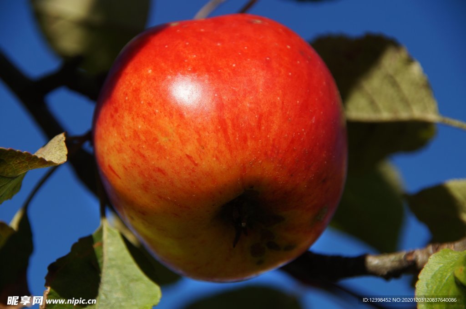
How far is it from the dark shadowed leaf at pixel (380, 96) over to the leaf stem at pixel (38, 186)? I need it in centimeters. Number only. 12.8
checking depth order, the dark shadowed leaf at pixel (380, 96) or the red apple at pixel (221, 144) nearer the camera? red apple
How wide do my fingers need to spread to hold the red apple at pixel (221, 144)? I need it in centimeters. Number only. 7.1
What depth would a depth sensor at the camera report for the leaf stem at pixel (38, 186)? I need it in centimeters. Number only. 25.0
